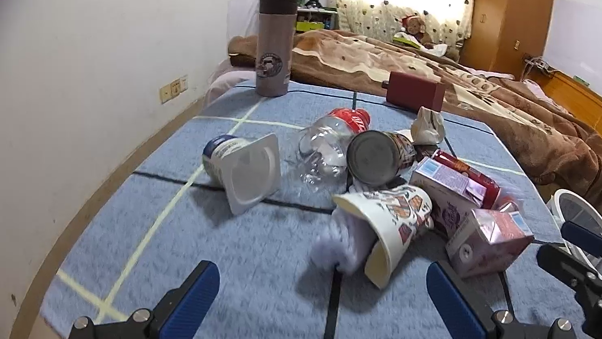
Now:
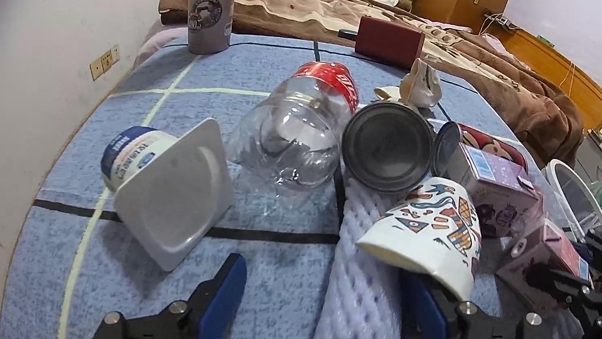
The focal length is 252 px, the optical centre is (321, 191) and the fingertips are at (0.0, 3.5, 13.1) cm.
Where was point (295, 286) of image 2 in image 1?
[308, 233]
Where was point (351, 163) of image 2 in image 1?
[352, 167]
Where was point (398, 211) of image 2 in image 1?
[368, 192]
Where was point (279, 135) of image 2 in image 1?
[309, 146]
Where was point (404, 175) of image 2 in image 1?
[382, 175]
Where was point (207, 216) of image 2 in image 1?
[264, 190]
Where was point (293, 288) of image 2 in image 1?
[306, 233]
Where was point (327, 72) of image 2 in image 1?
[346, 114]
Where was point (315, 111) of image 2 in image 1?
[333, 136]
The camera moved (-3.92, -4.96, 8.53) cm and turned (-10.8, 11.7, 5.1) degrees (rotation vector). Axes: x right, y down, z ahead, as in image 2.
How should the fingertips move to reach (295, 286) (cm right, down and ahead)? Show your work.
Same point in image 1: (308, 233)
Lens distortion: small
With the camera's turn undone = (308, 233) rotated by (10.8, -11.7, -5.1) degrees = (257, 189)
Disparity in y = 189 − 286 = -97 px
Pixels from centre = 189 − 191 = -2 px
Depth = (focal length × move down − pixels from centre × move ahead) ÷ disparity = (252 × (-4.96) − (-2) × 8.53) ÷ (-97) = (-1249.92 − (-17.06)) ÷ (-97) = -1232.86 ÷ (-97) = 12.7 cm
Right of the camera ≈ -1.4 cm
Down from the camera ≈ 5.0 cm
From the fingertips = (right, down, depth) − fingertips = (-1.4, 5.0, 12.7) − (0.0, 3.5, 13.1) = (-1.4, 1.5, -0.4) cm
Would closing now pinch that exact spot? maybe
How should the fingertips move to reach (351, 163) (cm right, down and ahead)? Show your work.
Same point in image 1: (352, 167)
Lens distortion: small
With the camera's turn undone = (352, 167) rotated by (10.8, -11.7, -5.1) degrees = (296, 117)
Disparity in x = 296 − 351 = -55 px
Pixels from centre = 296 − 321 = -25 px
Depth = (focal length × move right − pixels from centre × move ahead) ÷ disparity = (252 × (-3.92) − (-25) × 8.53) ÷ (-55) = (-987.84 − (-213.25)) ÷ (-55) = -774.59 ÷ (-55) = 14.1 cm
Right of the camera = (x − centre x) × depth ÷ focal length = (351 − 321) × 14.1 ÷ 252 = 1.7 cm
Down from the camera = (y − centre y) × depth ÷ focal length = (163 − 191) × 14.1 ÷ 252 = -1.6 cm
From the fingertips = (right, down, depth) − fingertips = (1.7, -1.6, 14.1) − (0.0, 3.5, 13.1) = (1.7, -5.1, 1.0) cm
Would closing now pinch that exact spot? no
